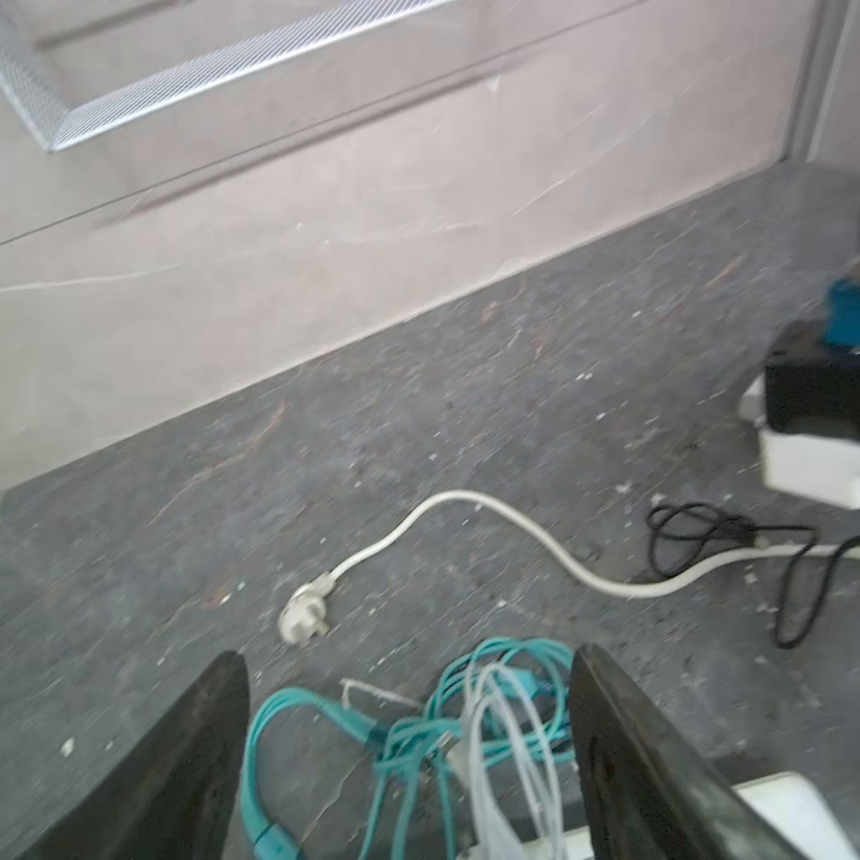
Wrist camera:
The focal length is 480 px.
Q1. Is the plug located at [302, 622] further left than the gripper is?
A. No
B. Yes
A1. B

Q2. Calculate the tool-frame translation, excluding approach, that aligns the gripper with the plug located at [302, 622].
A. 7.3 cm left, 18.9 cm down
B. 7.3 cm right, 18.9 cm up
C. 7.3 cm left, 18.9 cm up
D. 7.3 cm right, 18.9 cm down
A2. A

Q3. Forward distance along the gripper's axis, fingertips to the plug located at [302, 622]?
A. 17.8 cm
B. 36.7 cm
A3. A

